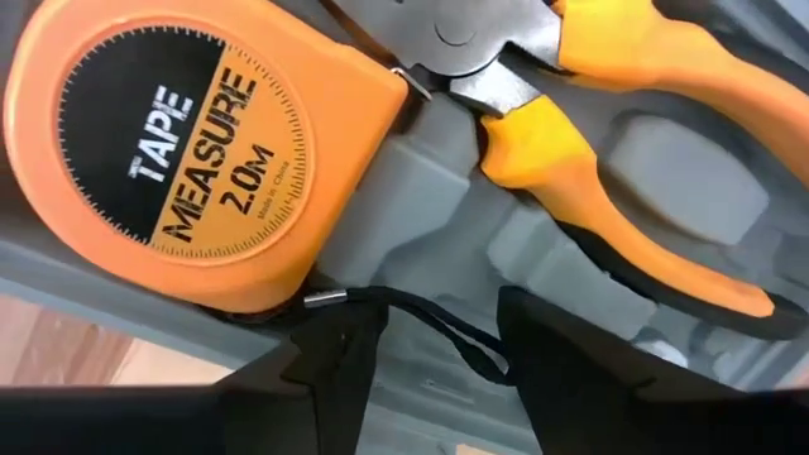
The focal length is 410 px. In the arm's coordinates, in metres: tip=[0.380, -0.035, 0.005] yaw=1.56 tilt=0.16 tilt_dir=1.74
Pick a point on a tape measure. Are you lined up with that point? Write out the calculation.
Tape measure: at (200, 119)
Spot straight below the gripper: (446, 302)
Error right in the image ≈ -0.049 m
Error up in the image ≈ 0.049 m
Image right, in the arm's axes = (cos(yaw), sin(yaw)) = (cos(1.56), sin(1.56)) = (0.011, 1.000)
Image up, in the arm's axes = (-sin(yaw), cos(yaw)) = (-1.000, 0.011)
Move = error right × image right + error up × image up = -0.049 × (0.011, 1.000) + 0.049 × (-1.000, 0.011) = (-0.050, -0.048) m
Goal = tip + move = (0.380, -0.035) + (-0.050, -0.048) = (0.330, -0.083) m
Length of the move = √((-0.050)² + (-0.048)²) = 0.069 m
Lined up (within 0.02 m)? 0.069 ≥ 0.02, so no
